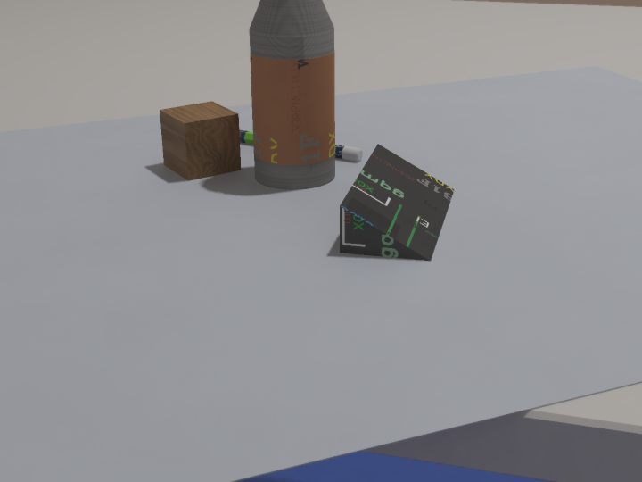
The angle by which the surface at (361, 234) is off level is 90 degrees.
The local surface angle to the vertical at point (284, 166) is 1 degree.
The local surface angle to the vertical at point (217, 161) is 0 degrees.
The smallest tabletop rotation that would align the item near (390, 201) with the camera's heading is 14 degrees.
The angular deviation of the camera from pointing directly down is 67 degrees.
